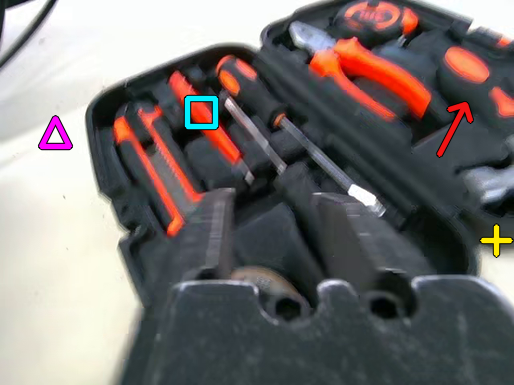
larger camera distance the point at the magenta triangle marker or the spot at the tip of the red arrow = point at the magenta triangle marker
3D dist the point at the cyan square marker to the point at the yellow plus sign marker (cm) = 17.9
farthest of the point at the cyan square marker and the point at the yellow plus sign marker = point at the cyan square marker
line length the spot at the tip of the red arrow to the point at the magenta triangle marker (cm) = 29.2
